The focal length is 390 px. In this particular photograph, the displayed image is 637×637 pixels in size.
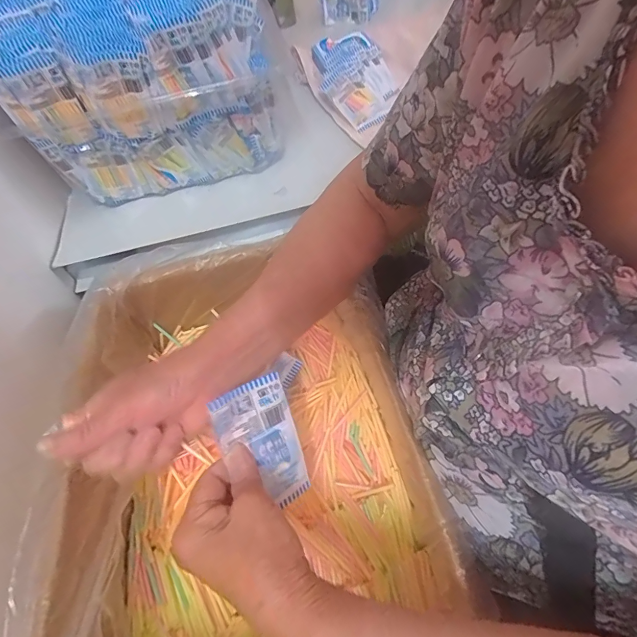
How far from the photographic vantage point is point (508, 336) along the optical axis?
0.714ft

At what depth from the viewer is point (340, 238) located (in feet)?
1.103

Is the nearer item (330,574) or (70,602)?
(70,602)

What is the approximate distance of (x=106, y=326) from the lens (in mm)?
397

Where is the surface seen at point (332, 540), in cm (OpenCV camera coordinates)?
(1.3, 20.8, 36.1)

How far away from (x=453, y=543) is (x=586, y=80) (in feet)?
0.878

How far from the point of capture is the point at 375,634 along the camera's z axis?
20.0cm

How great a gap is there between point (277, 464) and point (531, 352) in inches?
8.06

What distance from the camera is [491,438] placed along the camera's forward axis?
0.226 meters

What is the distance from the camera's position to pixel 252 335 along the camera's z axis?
308mm

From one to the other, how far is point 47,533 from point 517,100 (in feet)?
1.323

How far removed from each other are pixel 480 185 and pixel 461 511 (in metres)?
0.224

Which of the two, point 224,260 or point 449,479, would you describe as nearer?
point 449,479

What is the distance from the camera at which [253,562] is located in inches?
8.85

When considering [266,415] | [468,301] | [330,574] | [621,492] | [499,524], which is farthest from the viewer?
[330,574]

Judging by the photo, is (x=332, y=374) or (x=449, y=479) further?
(x=332, y=374)

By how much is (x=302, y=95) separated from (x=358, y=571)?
68.0 cm

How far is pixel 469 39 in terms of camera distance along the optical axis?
0.683 ft

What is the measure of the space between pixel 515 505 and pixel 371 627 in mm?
115

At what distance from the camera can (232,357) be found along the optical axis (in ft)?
0.992

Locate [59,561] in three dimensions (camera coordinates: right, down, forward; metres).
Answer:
(-0.185, 0.174, 0.276)

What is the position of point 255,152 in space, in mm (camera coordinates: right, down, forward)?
(-85, -225, 523)

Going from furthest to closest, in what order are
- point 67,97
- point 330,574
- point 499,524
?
point 67,97, point 330,574, point 499,524
